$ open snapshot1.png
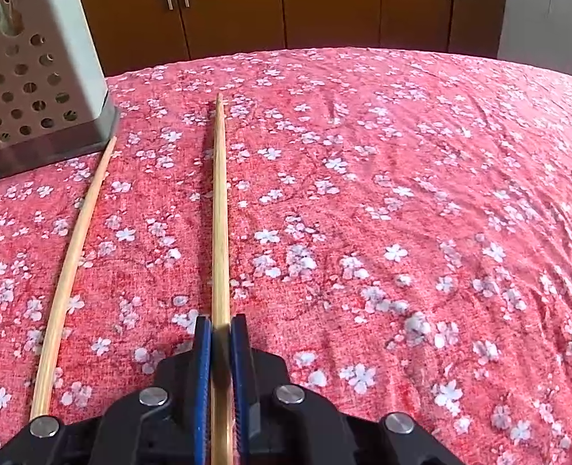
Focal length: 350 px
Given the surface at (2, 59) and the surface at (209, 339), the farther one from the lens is the surface at (2, 59).
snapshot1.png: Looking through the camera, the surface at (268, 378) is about 8.4 cm away.
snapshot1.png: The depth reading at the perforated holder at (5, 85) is 15.4 cm.
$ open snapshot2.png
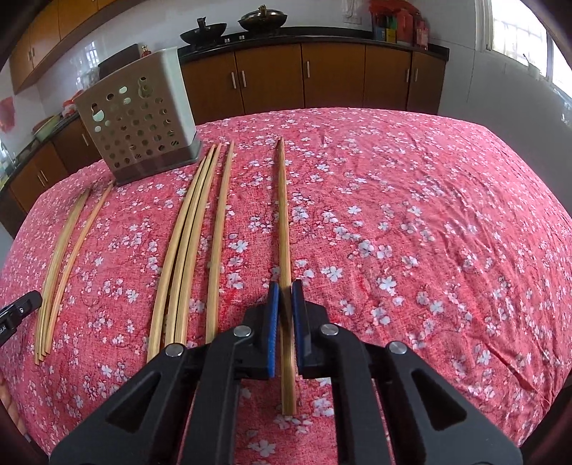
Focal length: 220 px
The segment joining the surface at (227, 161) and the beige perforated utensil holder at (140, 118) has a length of 12.0 cm.
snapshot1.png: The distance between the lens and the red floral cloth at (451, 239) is 16.3 cm.
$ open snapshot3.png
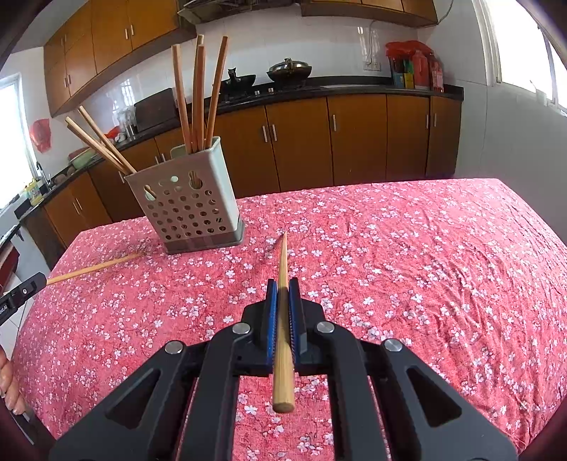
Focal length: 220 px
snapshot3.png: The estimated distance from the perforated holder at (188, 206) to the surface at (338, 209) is 23.1 cm.
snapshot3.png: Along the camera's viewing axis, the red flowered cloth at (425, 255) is 24.0 cm out.
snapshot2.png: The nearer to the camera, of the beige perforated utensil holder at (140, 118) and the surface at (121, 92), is the surface at (121, 92).
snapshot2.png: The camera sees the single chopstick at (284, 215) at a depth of 17.1 cm.
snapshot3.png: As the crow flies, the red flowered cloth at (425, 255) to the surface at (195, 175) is 30.9 cm.
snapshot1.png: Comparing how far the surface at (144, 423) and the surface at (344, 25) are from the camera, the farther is the surface at (344, 25).
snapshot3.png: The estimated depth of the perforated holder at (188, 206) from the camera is 26.9 cm.
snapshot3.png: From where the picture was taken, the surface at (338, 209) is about 34.9 cm away.
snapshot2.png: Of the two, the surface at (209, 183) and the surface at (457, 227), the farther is the surface at (209, 183).
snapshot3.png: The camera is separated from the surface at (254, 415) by 13.3 cm.
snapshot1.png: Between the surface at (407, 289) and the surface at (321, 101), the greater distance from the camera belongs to the surface at (321, 101).
